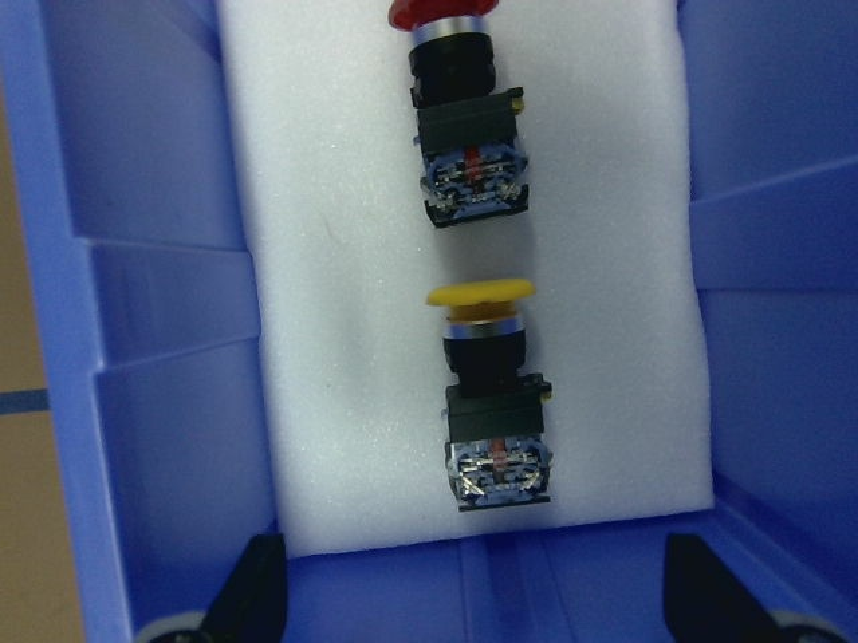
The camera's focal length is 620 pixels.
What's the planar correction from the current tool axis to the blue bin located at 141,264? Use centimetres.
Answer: 8.7 centimeters to the left and 7.2 centimeters up
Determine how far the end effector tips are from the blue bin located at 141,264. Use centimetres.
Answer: approximately 11.3 centimeters
